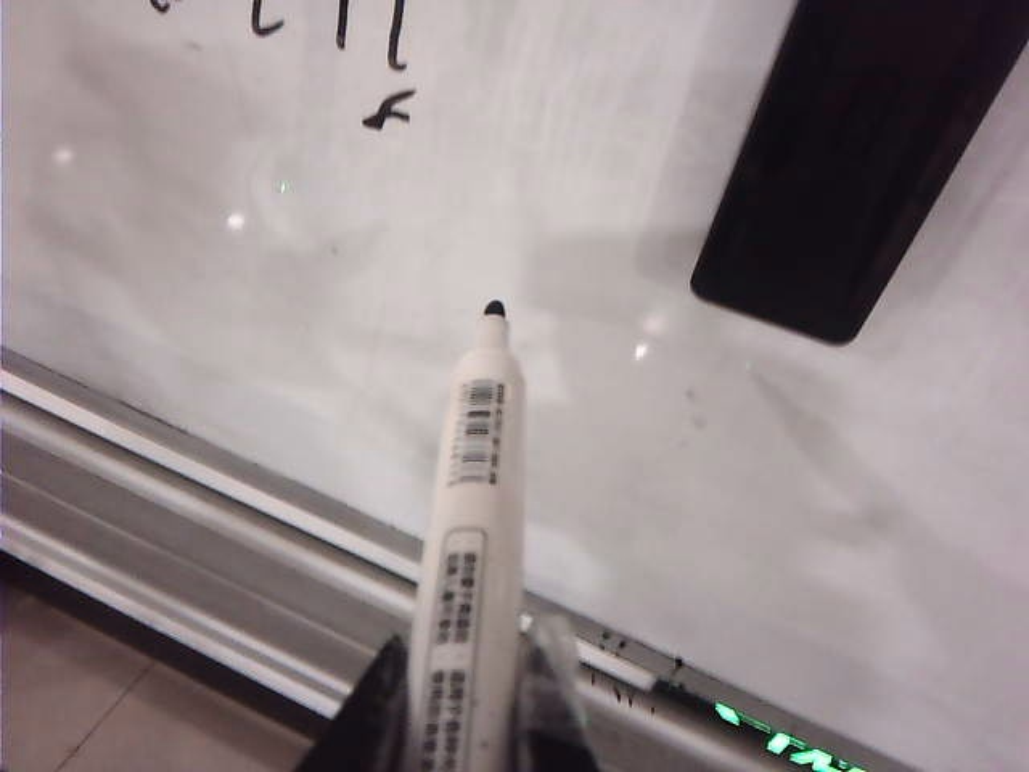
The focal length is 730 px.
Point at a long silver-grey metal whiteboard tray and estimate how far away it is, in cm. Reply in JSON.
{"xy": [177, 497], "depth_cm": 40.6}
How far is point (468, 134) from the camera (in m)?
0.241
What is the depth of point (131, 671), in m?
1.310
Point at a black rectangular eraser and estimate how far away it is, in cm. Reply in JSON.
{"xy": [854, 163], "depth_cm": 18.2}
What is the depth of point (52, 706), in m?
1.234
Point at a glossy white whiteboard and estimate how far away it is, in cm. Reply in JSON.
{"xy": [532, 225], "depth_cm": 25.2}
